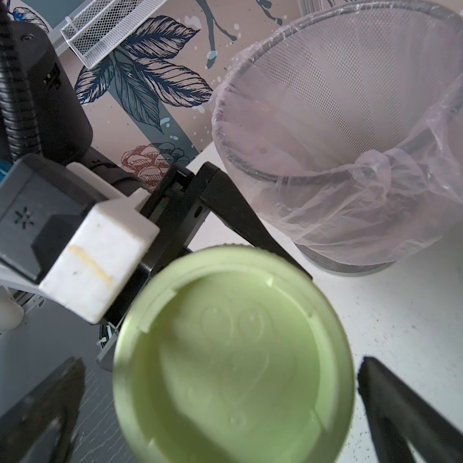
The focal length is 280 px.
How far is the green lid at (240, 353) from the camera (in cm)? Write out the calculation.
Physical size ≈ 7.6 cm
Endpoints: (115, 353), (351, 353)
Size in the image = 351 − 115 = 236 px
Distance = focal length × physical size ÷ size in the image = 280 × 7.6 ÷ 236 = 9.0 cm
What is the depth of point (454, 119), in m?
0.195
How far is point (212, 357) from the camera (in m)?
0.099
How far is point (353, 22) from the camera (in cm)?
32.0
